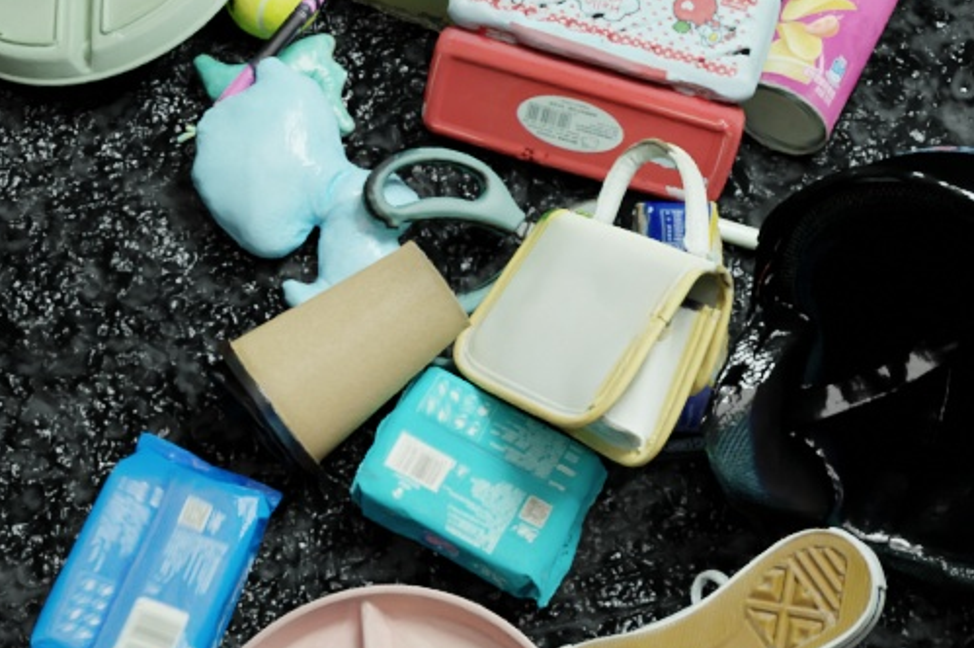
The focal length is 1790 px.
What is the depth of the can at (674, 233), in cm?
107.1
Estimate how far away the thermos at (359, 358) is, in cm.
102.1
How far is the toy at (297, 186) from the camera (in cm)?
110.5
